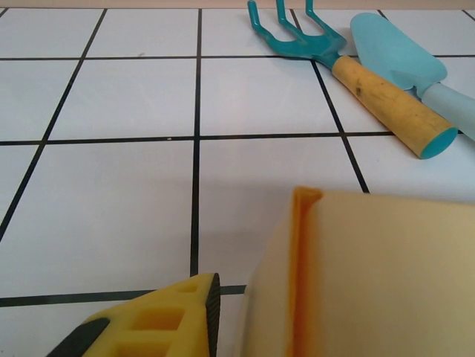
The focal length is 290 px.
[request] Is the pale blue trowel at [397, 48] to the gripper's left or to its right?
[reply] I'm going with right.
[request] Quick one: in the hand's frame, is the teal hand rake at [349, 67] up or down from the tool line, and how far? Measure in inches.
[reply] The up/down offset of the teal hand rake at [349, 67] from the tool axis, in the gripper's frame, is 2.0 inches up.
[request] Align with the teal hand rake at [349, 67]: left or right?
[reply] Right, that's it.
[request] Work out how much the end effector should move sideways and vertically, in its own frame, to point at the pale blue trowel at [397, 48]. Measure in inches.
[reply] The gripper should go 5.4 inches to the right and 2.4 inches up.
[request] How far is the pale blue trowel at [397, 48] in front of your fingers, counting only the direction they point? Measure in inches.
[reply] 8.1 inches in the pointing direction.
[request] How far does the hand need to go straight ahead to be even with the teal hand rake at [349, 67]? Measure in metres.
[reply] 0.170 metres or so.
